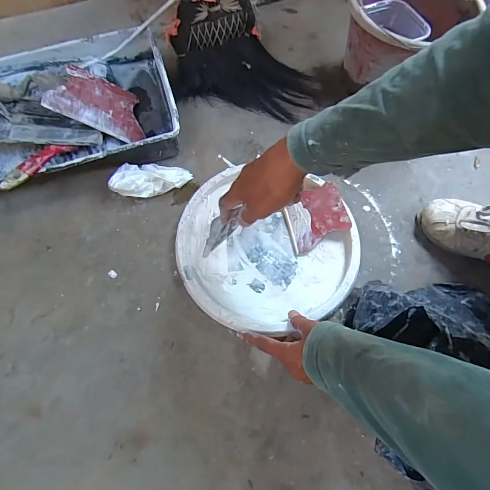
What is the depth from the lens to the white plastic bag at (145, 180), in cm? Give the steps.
Edges: (110, 178), (192, 179)
Real size across the view ~ 14.5 cm
Size in the image = sqrt((192 - 110)**2 + (179 - 178)**2) = 82 px
Focal length ~ 330 px
Distance from the camera = focal length * real size / size in the image = 330 * 14.5 / 82 = 58.4 cm
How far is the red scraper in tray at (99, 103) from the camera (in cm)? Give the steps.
Edges: (42, 94), (144, 138)
Real size across the view ~ 20.1 cm
Size in the image = sqrt((144 - 42)**2 + (138 - 94)**2) = 111 px
Distance from the camera = focal length * real size / size in the image = 330 * 20.1 / 111 = 59.8 cm
